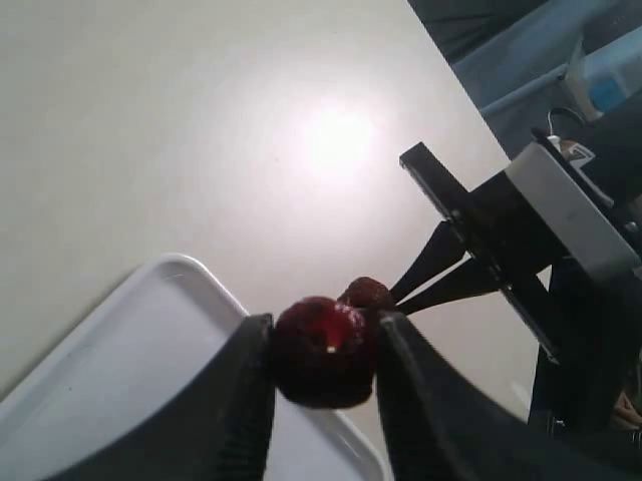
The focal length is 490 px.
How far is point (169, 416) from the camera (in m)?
0.075
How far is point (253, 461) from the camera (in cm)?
9.1
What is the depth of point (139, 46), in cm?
39.1
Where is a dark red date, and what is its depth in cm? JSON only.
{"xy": [323, 353], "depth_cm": 10.5}
